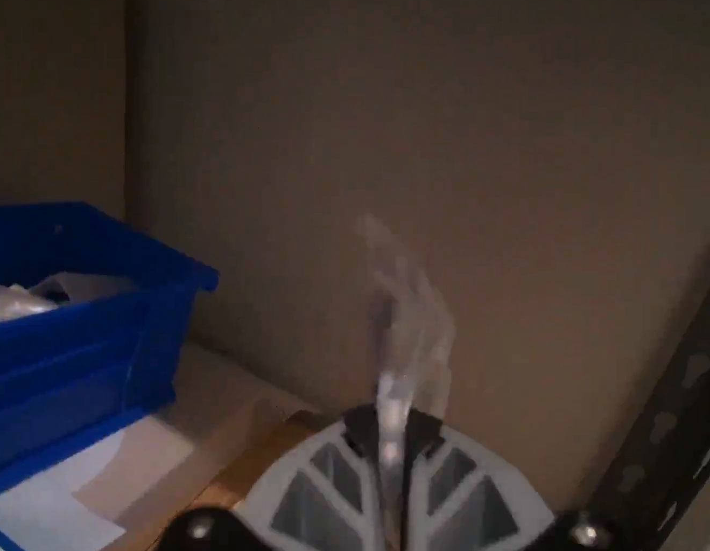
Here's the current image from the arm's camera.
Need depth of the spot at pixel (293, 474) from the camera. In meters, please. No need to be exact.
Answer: From where the picture was taken, the spot at pixel (293, 474) is about 0.09 m away.
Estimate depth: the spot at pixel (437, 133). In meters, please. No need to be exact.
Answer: The distance between the lens and the spot at pixel (437, 133) is 0.31 m.
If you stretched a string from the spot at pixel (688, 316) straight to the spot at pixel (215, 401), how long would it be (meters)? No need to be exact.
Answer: The Euclidean distance from the spot at pixel (688, 316) to the spot at pixel (215, 401) measures 0.27 m.
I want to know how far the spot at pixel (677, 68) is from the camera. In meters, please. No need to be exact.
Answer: The camera is separated from the spot at pixel (677, 68) by 0.25 m.
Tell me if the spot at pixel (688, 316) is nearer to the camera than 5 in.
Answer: No.
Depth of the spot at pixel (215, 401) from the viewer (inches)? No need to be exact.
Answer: The spot at pixel (215, 401) is at a depth of 12 in.
